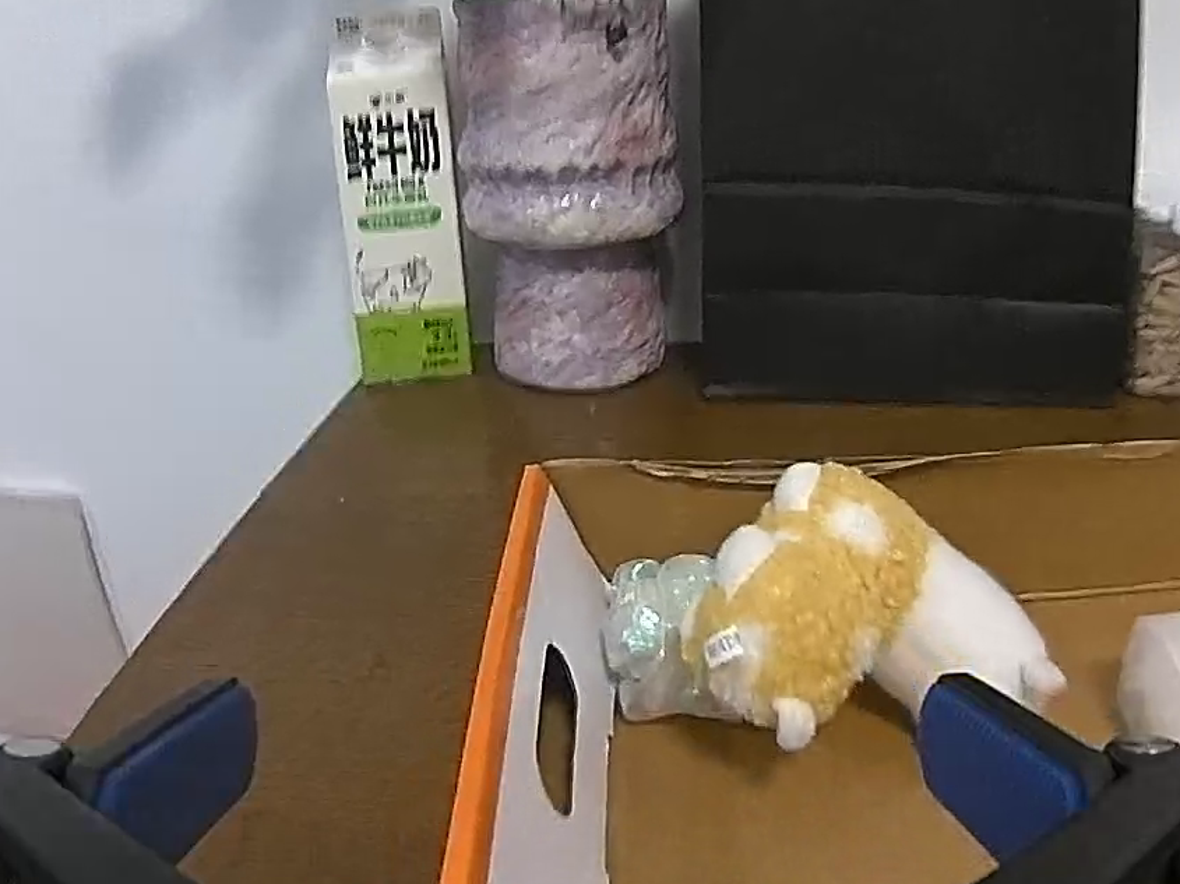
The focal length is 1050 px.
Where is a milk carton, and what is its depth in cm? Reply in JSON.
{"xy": [391, 162], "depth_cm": 62.0}
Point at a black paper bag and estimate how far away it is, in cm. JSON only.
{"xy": [919, 24], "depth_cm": 52.8}
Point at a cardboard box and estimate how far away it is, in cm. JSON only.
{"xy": [664, 844], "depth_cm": 30.7}
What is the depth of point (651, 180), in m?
0.597
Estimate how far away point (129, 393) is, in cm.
84.2
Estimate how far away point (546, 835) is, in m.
0.261
